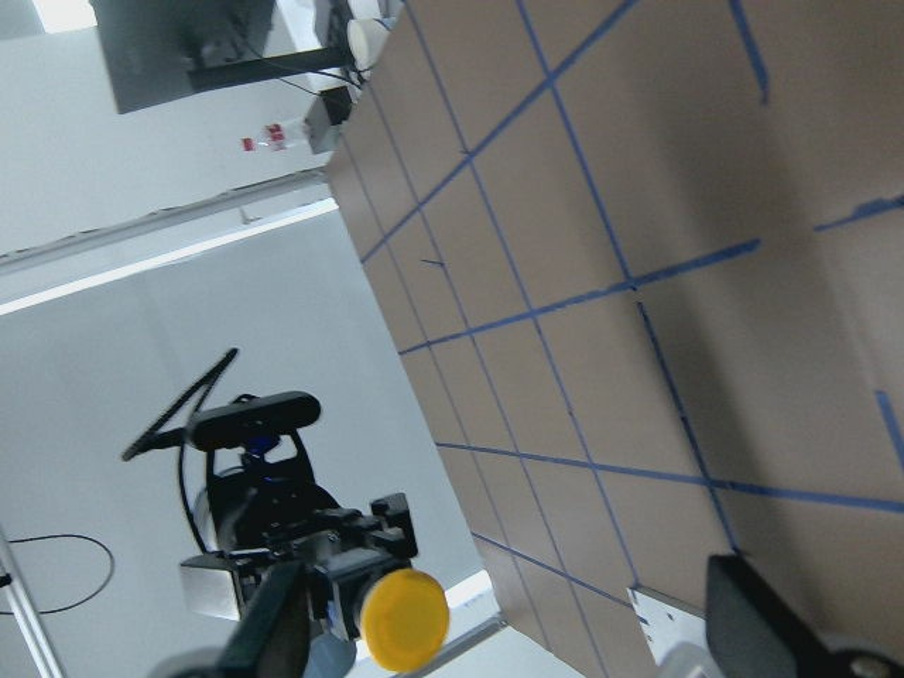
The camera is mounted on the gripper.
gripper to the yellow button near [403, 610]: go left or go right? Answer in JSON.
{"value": "left"}
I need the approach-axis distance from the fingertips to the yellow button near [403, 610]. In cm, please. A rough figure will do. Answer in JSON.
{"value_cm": 11}
